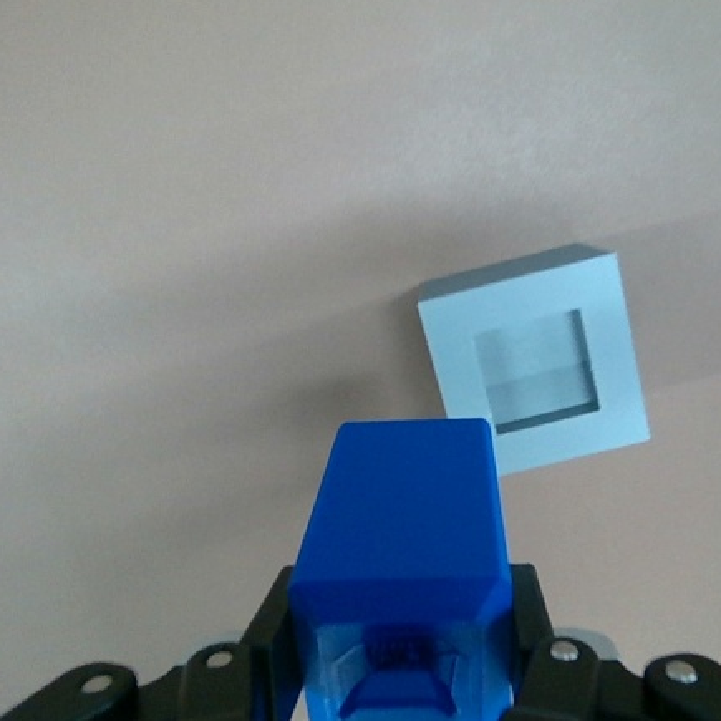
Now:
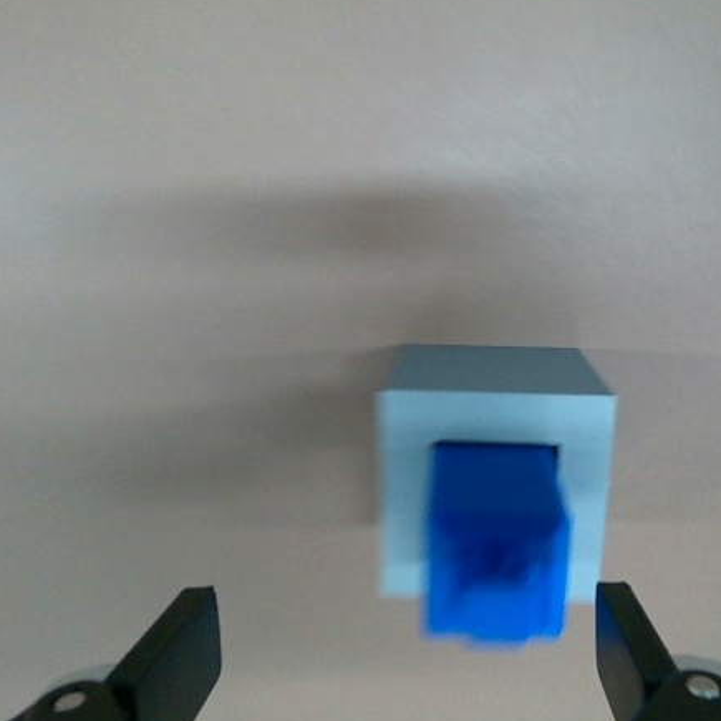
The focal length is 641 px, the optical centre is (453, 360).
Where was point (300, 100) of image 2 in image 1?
[284, 94]
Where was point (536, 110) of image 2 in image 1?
[485, 46]
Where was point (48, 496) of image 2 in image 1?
[158, 498]
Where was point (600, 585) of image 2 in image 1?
on the gripper
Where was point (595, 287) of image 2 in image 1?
[578, 186]
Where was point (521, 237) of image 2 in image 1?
[502, 160]
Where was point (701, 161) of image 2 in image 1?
[641, 50]
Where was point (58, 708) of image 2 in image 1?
on the gripper
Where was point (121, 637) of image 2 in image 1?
[250, 609]
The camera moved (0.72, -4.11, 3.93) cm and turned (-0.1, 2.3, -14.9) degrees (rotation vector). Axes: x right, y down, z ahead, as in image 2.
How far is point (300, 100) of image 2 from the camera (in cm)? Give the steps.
Same point in image 1: (284, 94)
Lens distortion: small
Corrected for the turn = (284, 94) rotated by (0.1, -2.3, 14.9) degrees = (332, 52)
Parallax in y = 52 − 100 = -48 px
Pixels from centre = 52 − 360 = -308 px
Depth = (focal length × move down − pixels from centre × move ahead) ÷ parallax = (641 × (-4.11) − (-308) × 3.93) ÷ (-48) = (-2634.51 − (-1210.44)) ÷ (-48) = -1424.07 ÷ (-48) = 29.7 cm
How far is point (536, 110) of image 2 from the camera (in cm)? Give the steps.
Same point in image 1: (485, 46)
Lens distortion: small
Corrected for the turn = (485, 46) rotated by (0.1, -2.3, 14.9) degrees = (539, 61)
Parallax in y = 61 − 110 = -49 px
Pixels from centre = 61 − 360 = -299 px
Depth = (focal length × move down − pixels from centre × move ahead) ÷ parallax = (641 × (-4.11) − (-299) × 3.93) ÷ (-49) = (-2634.51 − (-1175.07)) ÷ (-49) = -1459.44 ÷ (-49) = 29.8 cm
